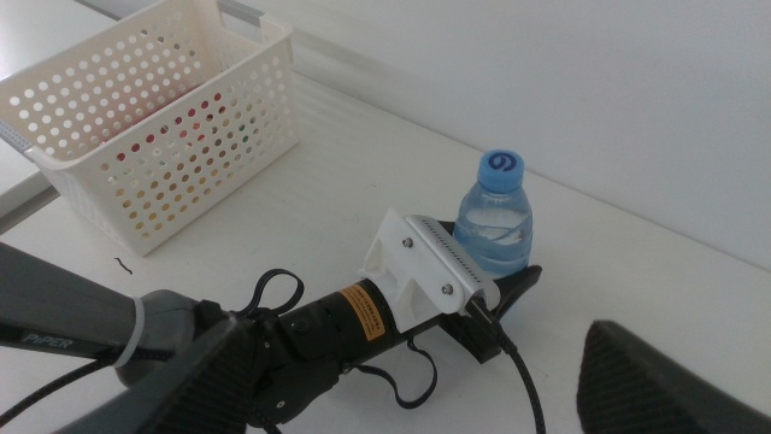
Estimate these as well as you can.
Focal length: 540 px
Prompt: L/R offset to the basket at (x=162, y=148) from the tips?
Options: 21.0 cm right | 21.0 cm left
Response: 21.0 cm left

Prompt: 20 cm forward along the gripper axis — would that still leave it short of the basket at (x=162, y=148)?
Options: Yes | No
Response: Yes

